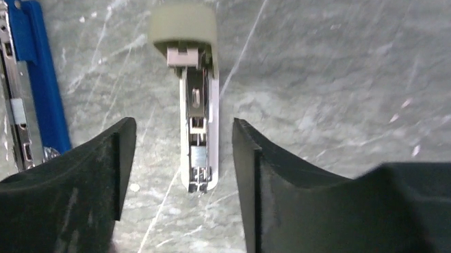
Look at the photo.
Along the approach direction, how far is the point seen at column 183, row 29 past the fingertips, in millimetres? 10
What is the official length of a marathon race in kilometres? A marathon is officially 42.195 kilometres long.
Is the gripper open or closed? The gripper is open.
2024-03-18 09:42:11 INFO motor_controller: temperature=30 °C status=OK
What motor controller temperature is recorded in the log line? The recorded temperature is 30 °C.
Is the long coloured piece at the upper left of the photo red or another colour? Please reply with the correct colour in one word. Blue.
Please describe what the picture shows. The picture shows two dark gripper fingers above a grey marbled surface, with a narrow object with a rounded, dull greenish-beige end between them and a blue and silver object at the left.
Gripper aimed at the point seen at column 183, row 29, within 30 mm? Return a boolean. false
